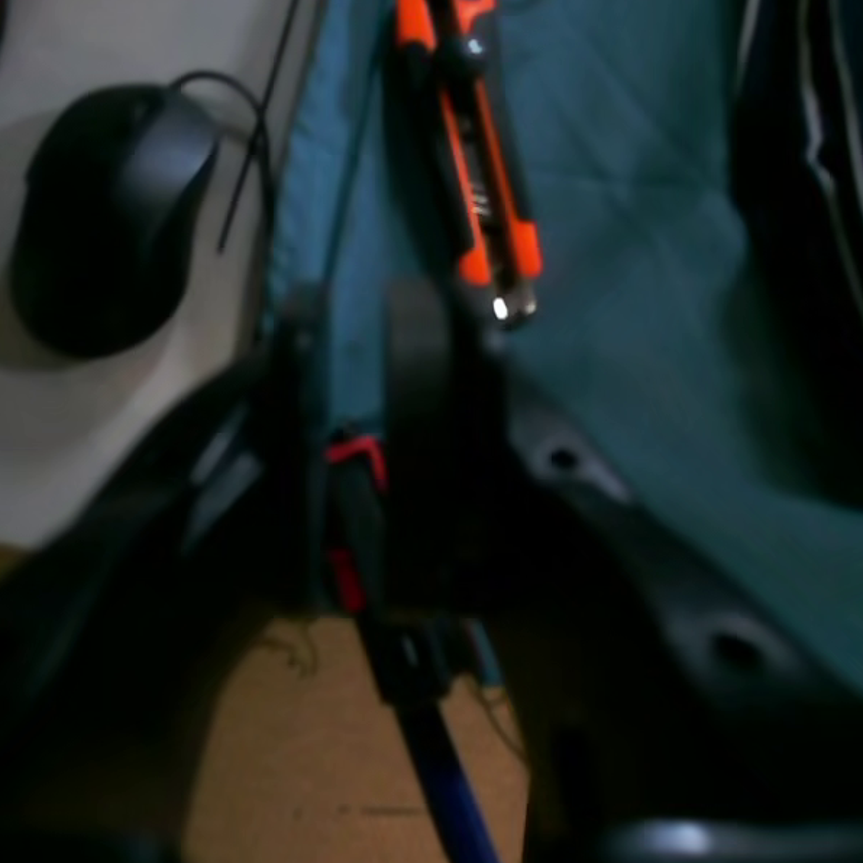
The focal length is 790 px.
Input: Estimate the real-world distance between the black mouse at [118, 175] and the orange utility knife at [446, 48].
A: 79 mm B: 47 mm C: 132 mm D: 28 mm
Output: C
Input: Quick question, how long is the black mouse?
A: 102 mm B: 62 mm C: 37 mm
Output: A
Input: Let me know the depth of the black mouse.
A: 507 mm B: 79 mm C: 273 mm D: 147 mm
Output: C
